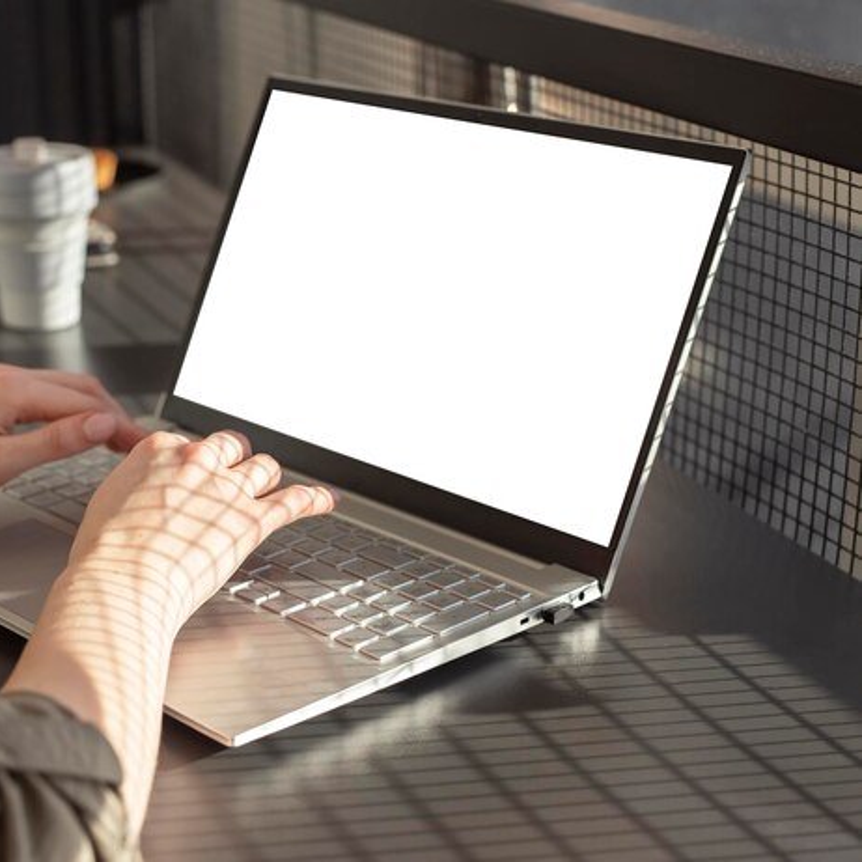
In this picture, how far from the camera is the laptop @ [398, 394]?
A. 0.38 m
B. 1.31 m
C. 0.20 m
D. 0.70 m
B
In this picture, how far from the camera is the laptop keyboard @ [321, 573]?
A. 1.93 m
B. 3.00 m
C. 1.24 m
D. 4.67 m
C
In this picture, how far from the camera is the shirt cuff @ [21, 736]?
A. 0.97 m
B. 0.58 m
A
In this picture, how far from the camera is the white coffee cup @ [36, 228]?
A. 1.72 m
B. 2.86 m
A
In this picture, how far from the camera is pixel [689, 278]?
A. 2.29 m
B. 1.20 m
B
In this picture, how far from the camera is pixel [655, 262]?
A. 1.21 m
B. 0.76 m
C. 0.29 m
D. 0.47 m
A
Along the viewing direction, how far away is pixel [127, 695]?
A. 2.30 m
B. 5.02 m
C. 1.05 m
C
